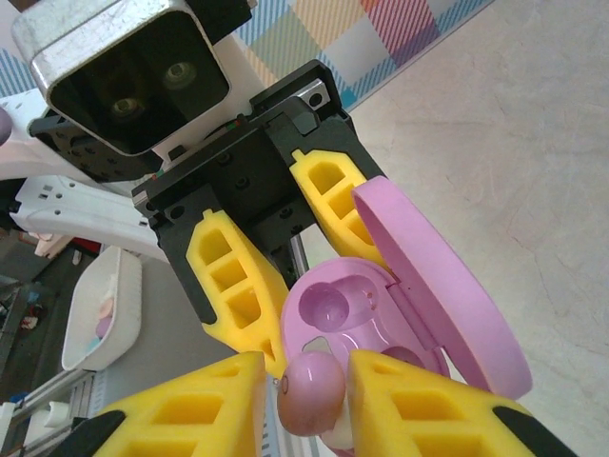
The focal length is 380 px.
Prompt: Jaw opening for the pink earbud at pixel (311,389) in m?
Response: around 0.016m

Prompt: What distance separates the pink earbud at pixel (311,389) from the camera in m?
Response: around 0.082m

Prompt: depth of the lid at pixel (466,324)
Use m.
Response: around 0.068m

